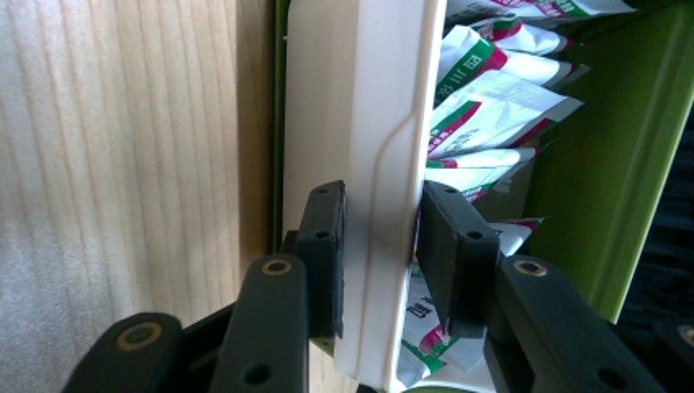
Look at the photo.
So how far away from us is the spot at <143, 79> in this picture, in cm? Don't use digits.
Eight centimetres

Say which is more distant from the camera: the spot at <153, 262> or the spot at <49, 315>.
The spot at <153, 262>

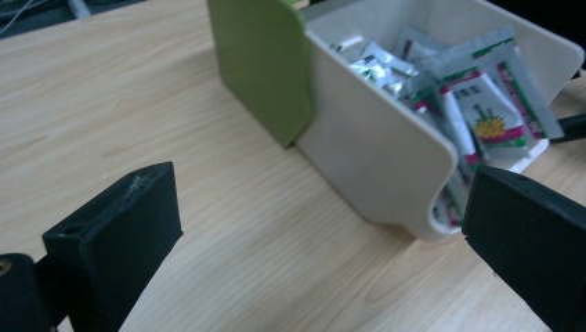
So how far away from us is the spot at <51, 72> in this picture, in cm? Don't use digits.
Thirty-two centimetres

